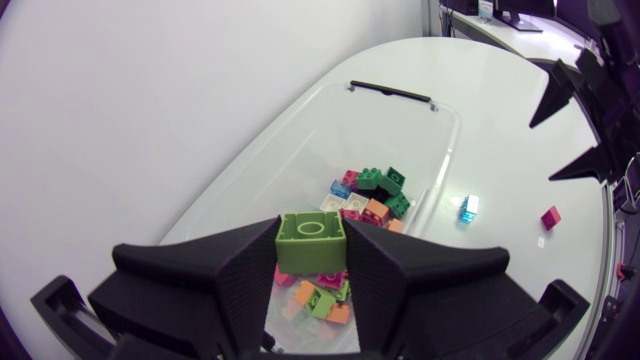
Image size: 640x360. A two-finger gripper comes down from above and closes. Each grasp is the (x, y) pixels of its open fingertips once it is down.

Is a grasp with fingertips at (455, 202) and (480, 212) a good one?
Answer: Yes

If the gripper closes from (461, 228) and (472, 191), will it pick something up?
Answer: Yes

